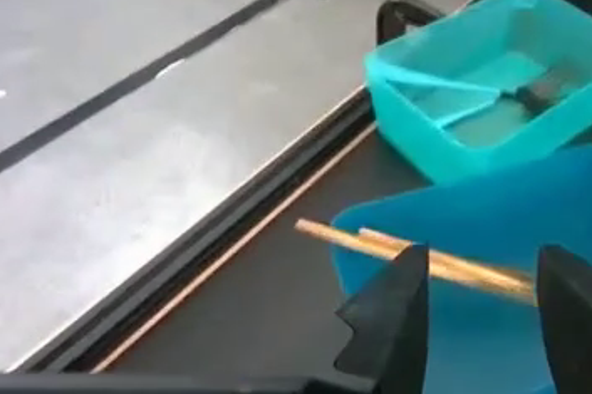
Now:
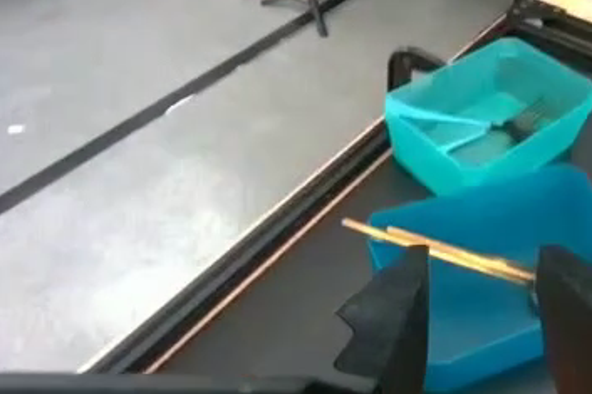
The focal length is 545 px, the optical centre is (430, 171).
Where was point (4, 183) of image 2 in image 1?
out of view
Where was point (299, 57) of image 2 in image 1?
[297, 20]
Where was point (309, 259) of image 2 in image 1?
[265, 263]
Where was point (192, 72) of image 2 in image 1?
[183, 35]
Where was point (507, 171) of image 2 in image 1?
[521, 152]
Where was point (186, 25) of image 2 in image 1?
out of view
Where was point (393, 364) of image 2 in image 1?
on the gripper
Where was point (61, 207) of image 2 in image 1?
[43, 177]
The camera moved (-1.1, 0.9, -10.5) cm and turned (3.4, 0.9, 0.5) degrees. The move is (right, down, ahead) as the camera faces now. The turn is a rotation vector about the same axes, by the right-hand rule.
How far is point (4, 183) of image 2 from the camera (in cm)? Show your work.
Match in image 1: out of view, so can't triangulate
Depth ≈ 155.9 cm
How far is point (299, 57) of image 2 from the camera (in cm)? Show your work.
Match in image 1: (297, 20)
Lens distortion: small
Without the rotation = (297, 20) rotated by (-3.4, -0.9, -0.5) degrees = (289, 55)
Parallax in x = 289 − 299 = -10 px
Pixels from centre = 289 − 430 = -141 px
Depth = (focal length × move right − pixels from centre × move ahead) ÷ parallax = (545 × (-1.1) − (-141) × (-10.5)) ÷ (-10) = (-599.5 − 1480.5) ÷ (-10) = -2080 ÷ (-10) = 208.0 cm
